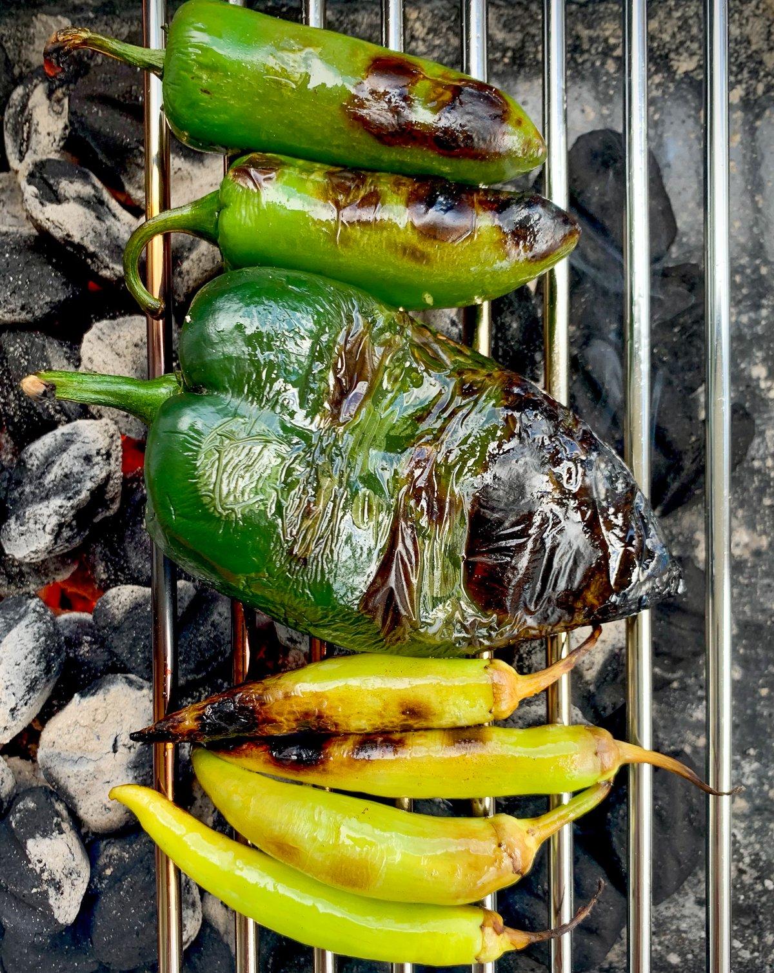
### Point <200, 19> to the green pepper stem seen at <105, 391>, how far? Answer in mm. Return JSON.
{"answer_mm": 82}

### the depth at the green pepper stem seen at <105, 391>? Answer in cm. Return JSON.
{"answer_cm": 24.2}

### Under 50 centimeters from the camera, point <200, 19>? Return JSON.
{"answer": true}

